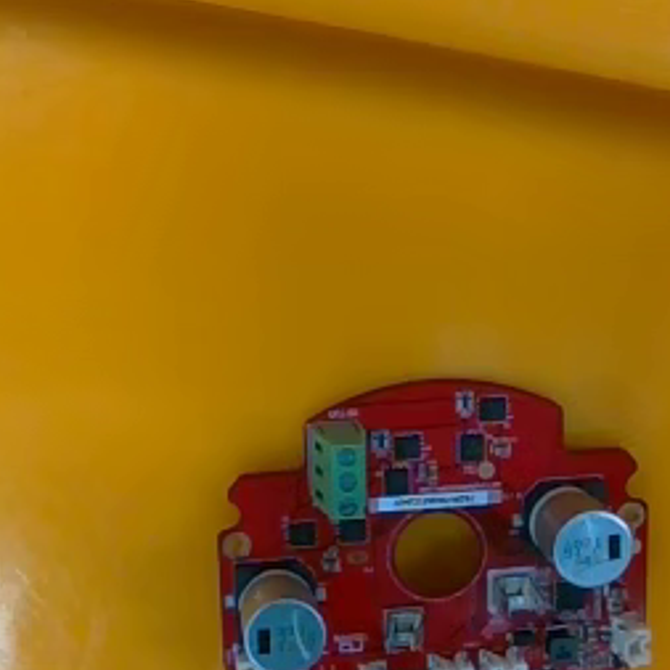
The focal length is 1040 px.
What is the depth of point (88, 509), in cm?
21.8
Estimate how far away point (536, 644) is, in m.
0.221
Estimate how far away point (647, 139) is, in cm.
20.2
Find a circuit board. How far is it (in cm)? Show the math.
Position in the image: (342, 583)
Opposite edges: (220, 588), (644, 579)
Apparent size = sqrt((644 - 220)^2 + (588 - 579)^2) = 424 px
Real size ≈ 9.2 cm
Depth = focal length * real size / apparent size = 1040 * 9.2 / 424 = 22.6 cm
